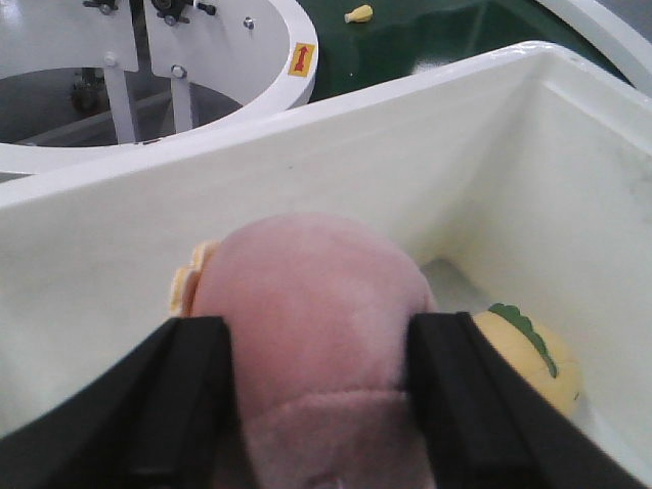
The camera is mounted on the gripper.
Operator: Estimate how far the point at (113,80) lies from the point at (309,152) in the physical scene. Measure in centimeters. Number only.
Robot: 88.2
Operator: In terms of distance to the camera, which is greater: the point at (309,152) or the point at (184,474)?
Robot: point at (309,152)
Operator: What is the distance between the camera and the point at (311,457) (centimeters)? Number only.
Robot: 9.6
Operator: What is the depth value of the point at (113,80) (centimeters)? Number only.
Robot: 98.3
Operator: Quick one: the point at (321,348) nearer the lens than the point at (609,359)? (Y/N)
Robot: Y.
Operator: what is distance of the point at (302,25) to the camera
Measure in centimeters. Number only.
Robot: 68.9
